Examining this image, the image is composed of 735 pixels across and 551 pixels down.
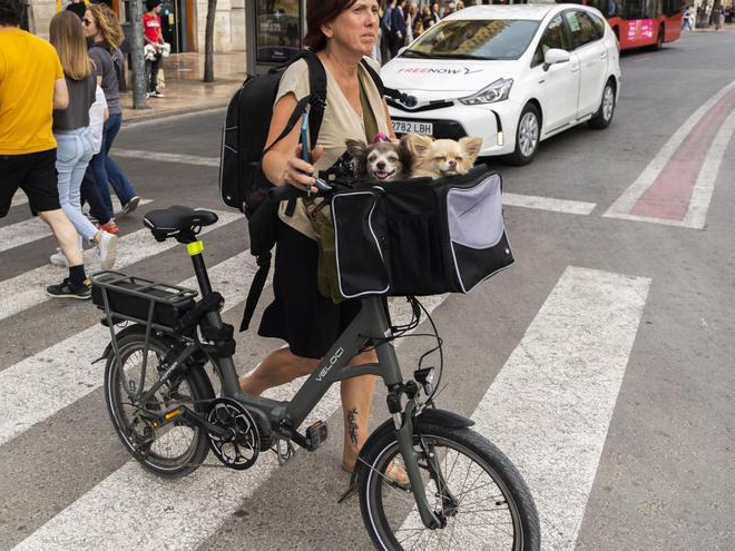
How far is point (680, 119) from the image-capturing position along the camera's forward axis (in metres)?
12.9

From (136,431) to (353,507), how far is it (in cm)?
93

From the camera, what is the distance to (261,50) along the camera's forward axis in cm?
1584

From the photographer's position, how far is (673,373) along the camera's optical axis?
4447 mm

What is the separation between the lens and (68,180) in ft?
19.2

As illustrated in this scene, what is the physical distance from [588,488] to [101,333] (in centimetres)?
291

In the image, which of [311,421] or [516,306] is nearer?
[311,421]

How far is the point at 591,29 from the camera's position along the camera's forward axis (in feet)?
37.6

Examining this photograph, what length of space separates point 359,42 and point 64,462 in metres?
2.11

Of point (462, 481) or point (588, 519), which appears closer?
point (462, 481)

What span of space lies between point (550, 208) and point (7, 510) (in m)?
5.72

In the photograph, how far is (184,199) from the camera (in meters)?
8.02

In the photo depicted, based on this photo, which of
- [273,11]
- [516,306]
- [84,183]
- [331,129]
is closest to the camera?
[331,129]

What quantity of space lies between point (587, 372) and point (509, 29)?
6.61m

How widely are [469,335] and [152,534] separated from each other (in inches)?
96.4

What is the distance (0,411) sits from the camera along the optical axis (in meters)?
3.93

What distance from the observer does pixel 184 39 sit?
26002mm

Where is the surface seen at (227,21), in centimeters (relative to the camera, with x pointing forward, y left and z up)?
(2629, 437, 793)

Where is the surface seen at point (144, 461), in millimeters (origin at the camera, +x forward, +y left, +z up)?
(3410, 907, -755)

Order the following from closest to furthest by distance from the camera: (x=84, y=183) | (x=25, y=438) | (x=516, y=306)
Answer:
1. (x=25, y=438)
2. (x=516, y=306)
3. (x=84, y=183)

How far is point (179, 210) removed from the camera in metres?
2.99

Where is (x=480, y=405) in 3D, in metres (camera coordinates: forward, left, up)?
(4.07, -0.54, -0.63)

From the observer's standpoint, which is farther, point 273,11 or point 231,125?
point 273,11
